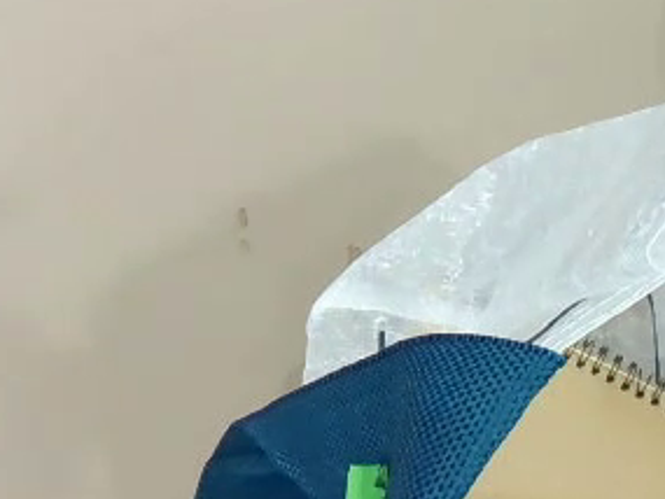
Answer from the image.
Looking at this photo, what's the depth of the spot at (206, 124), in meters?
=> 0.404 m, roughly.
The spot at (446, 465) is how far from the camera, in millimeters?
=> Roughly 129 mm from the viewpoint.
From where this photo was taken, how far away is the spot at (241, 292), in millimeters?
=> The spot at (241, 292) sits about 404 mm away.
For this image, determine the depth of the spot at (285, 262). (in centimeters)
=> About 40.9 cm from the camera.
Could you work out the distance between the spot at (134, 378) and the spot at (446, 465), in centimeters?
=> 28.8 cm
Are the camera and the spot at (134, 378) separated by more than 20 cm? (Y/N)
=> Y
